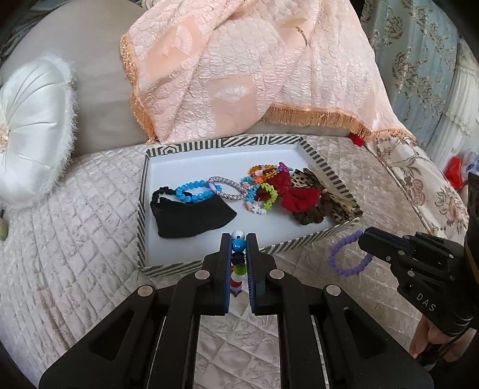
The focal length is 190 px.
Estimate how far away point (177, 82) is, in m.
0.32
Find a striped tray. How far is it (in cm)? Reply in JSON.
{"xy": [144, 191], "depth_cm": 25.8}
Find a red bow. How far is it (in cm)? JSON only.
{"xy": [299, 199], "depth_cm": 26.4}
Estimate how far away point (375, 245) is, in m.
0.13
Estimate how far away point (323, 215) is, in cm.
27.0
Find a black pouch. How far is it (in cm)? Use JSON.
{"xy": [192, 217], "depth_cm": 22.3}
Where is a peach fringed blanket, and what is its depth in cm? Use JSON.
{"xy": [239, 75], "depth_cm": 33.8}
